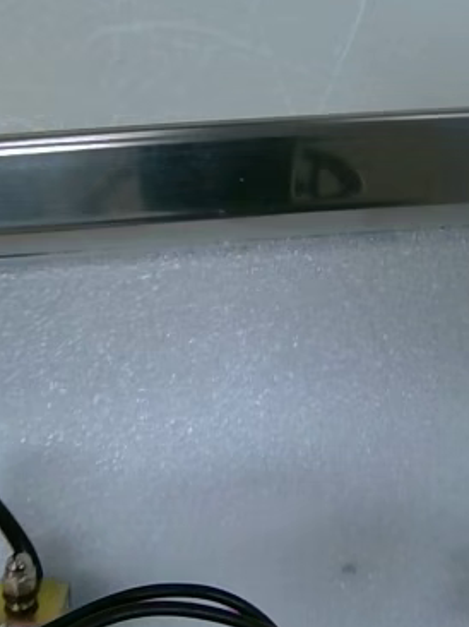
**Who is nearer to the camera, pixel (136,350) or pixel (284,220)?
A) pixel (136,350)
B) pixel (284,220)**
B)

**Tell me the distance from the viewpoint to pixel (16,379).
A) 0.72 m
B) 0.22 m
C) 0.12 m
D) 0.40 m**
C)

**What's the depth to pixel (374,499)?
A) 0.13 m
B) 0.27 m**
A)

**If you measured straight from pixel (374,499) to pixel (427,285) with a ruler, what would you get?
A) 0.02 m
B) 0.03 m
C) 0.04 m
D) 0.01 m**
C)

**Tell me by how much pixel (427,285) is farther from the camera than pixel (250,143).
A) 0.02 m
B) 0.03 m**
B)

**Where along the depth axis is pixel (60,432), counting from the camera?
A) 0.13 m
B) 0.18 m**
A)

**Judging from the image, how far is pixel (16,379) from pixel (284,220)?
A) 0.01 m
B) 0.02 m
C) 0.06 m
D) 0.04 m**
C)

